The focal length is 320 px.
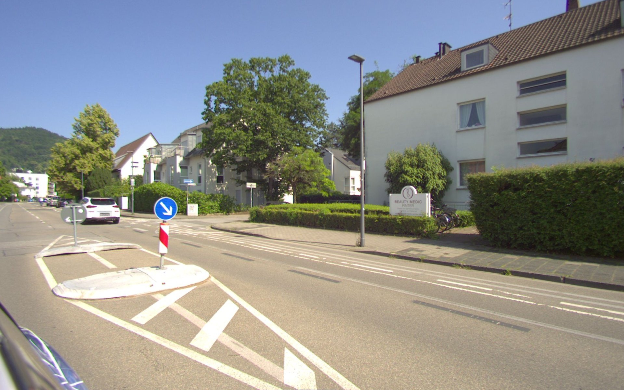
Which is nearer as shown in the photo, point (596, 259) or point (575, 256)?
point (596, 259)

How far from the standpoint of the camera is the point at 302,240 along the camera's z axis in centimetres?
1193

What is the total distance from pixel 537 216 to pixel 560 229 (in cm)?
64

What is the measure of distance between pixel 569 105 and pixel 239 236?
14.4 meters

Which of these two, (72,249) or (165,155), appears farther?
(165,155)

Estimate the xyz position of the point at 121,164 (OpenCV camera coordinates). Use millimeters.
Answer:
(-38231, -5821, 66603)

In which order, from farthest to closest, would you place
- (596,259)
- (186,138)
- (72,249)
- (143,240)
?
(186,138) > (143,240) > (72,249) > (596,259)

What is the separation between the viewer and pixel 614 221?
25.2 ft

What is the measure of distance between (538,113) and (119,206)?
2270 centimetres

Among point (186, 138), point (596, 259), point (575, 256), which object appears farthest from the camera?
point (186, 138)

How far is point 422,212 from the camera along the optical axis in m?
12.0

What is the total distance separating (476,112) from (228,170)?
25497 mm

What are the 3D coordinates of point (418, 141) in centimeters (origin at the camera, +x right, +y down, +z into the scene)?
(630, -286, 1832)

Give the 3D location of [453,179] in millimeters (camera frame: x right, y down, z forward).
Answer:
(7617, -702, 16840)

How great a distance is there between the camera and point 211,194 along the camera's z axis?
95.1ft

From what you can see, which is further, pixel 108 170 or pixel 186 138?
pixel 108 170

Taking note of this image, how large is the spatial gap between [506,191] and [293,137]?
915 inches

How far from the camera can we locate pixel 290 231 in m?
14.1

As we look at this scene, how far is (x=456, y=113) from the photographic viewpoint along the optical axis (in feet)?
55.2

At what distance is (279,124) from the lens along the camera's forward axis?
1079 inches

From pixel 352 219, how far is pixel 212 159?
2164cm

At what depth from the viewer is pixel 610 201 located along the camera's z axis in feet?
25.2

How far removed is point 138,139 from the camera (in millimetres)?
74133
